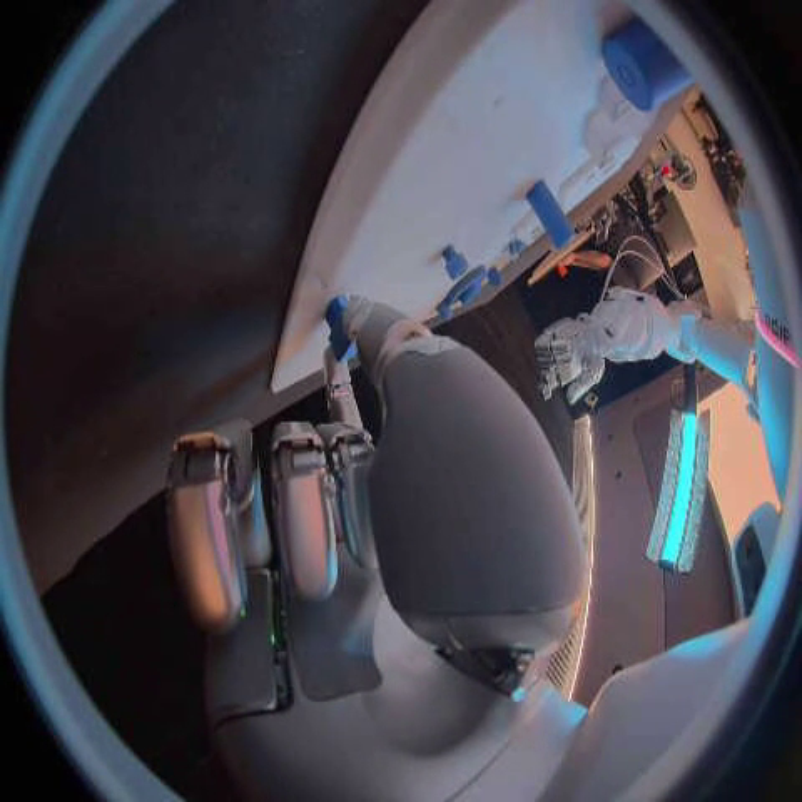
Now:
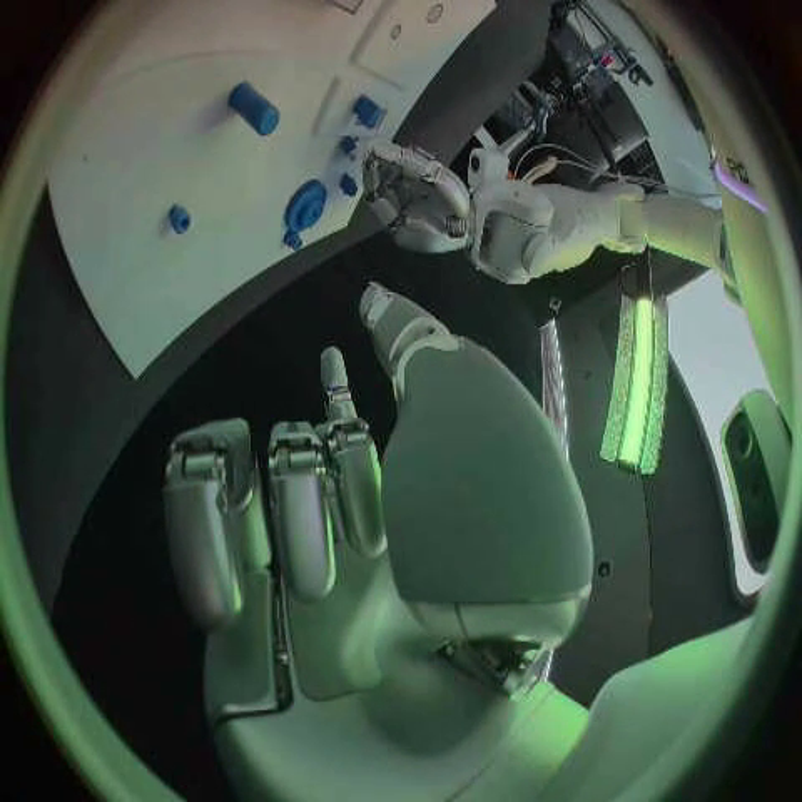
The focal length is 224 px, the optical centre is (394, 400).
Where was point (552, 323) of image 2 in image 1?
[587, 418]
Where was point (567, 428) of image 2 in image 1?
[595, 528]
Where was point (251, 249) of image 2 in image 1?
[420, 308]
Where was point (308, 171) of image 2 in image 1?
[486, 258]
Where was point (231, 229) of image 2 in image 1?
[430, 285]
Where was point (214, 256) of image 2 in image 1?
[406, 303]
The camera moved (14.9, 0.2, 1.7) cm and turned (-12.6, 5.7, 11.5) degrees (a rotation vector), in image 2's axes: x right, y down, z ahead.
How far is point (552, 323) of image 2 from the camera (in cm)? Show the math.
Same point in image 1: (587, 418)
Lens distortion: too large to triangulate
Depth by eye ≈ 221.9 cm
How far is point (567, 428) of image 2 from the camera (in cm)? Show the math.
Same point in image 1: (595, 528)
Lens distortion: too large to triangulate
Depth by eye ≈ 151.6 cm
